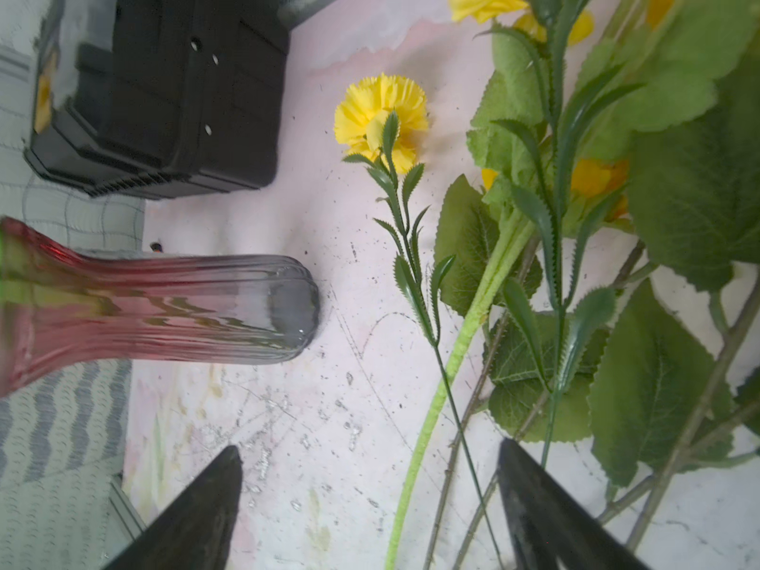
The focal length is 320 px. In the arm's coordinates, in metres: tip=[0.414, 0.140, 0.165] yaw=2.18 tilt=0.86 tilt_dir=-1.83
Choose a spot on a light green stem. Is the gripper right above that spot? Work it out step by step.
Light green stem: pixel (515, 238)
Spot straight below the gripper: (495, 395)
Gap right in the picture ≈ 0.028 m
Gap up in the picture ≈ 0.077 m
Picture right, in the arm's axes = (cos(yaw), sin(yaw)) = (cos(2.18), sin(2.18)) = (-0.572, 0.820)
Picture up, in the arm's axes = (-sin(yaw), cos(yaw)) = (-0.820, -0.572)
Move = gap right × picture right + gap up × picture up = 0.028 × (-0.572, 0.820) + 0.077 × (-0.820, -0.572) = (-0.079, -0.021) m
Target = tip + move = (0.414, 0.140) + (-0.079, -0.021) = (0.335, 0.119) m
Length of the move = √((-0.079)² + (-0.021)²) = 0.082 m
Lined up (within 0.02 m)? 0.082 ≥ 0.02, so no
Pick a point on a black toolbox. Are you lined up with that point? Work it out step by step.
Black toolbox: pixel (166, 123)
Spot straight below the gripper: (495, 395)
Gap right in the picture ≈ -0.242 m
Gap up in the picture ≈ 0.205 m
Picture right, in the arm's axes = (cos(yaw), sin(yaw)) = (cos(2.18), sin(2.18)) = (-0.572, 0.820)
Picture up, in the arm's axes = (-sin(yaw), cos(yaw)) = (-0.820, -0.572)
Move = gap right × picture right + gap up × picture up = -0.242 × (-0.572, 0.820) + 0.205 × (-0.820, -0.572) = (-0.030, -0.316) m
Target = tip + move = (0.414, 0.140) + (-0.030, -0.316) = (0.384, -0.176) m
Length of the move = √((-0.030)² + (-0.316)²) = 0.317 m
Lined up (within 0.02 m)? 0.317 ≥ 0.02, so no
